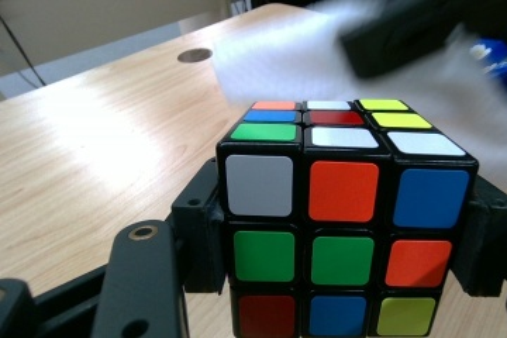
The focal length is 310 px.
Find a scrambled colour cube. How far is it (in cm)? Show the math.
Pixel: (341, 211)
Opposite edges: (226, 219), (461, 216)
Apparent span = √((461 − 226)² + (219 − 216)²) = 235 px
Real span ≈ 5.5 cm
Depth = focal length × real span / apparent span = 310 × 5.5 / 235 = 7.3 cm
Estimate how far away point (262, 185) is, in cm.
7.0
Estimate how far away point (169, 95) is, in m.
0.349
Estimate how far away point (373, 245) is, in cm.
7.2
